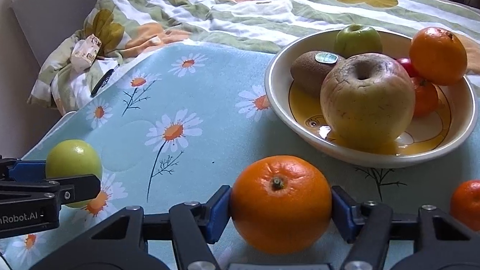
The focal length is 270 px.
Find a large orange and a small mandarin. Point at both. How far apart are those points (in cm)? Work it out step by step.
Large orange: pixel (280, 203), depth ≈ 11.3 cm
Small mandarin: pixel (473, 204), depth ≈ 13.5 cm
Gap across the image ≈ 12.8 cm
Depth gap = 13.5 - 11.3 = 2.2 cm
Straight-line distance = √(gap across the image² + depth gap²) = √(12.8² + 2.2²) = 13.0 cm
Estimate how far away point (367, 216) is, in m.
0.096
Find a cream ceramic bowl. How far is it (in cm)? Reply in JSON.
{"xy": [468, 118], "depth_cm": 18.2}
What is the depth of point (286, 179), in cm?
11.9
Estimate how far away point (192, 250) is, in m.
0.065
